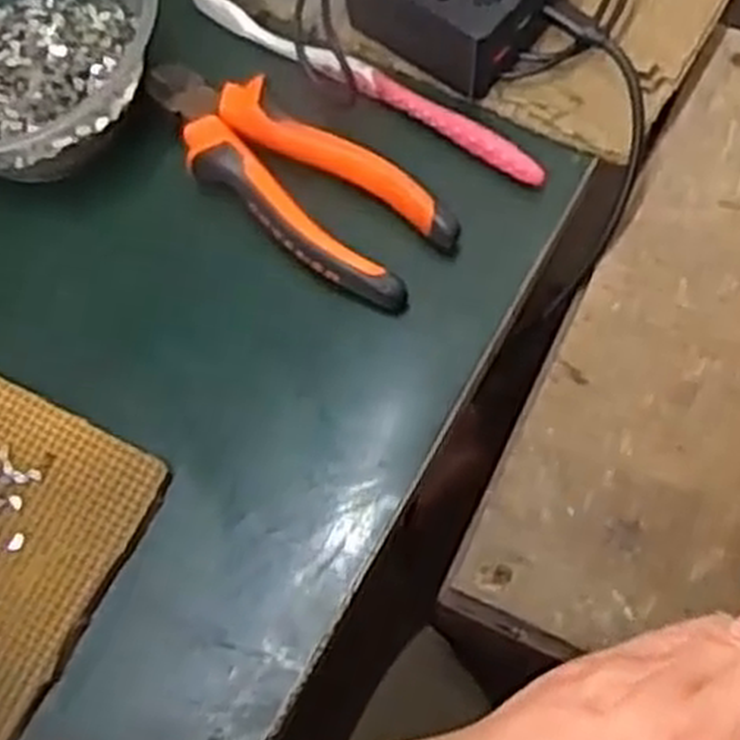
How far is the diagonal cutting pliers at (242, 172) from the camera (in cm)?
45.3
